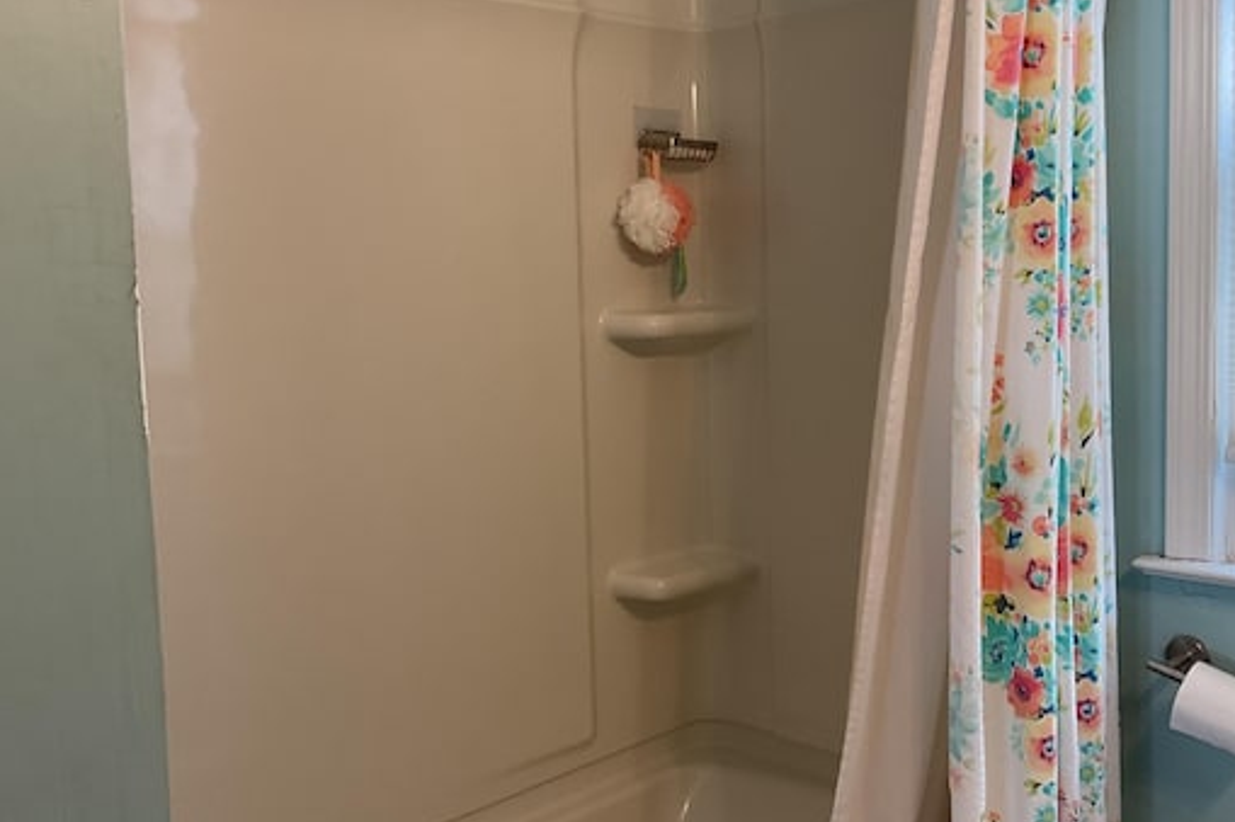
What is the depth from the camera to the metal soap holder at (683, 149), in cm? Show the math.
Edge pixels: (636, 143), (719, 150)
True size across the line of sight ≈ 14.8 cm
Size in the image = √((719 - 636)² + (150 - 143)²) = 83 px
Focal length ≈ 1250 px
Distance from the camera = focal length × true size / size in the image = 1250 × 14.8 / 83 = 222.9 cm
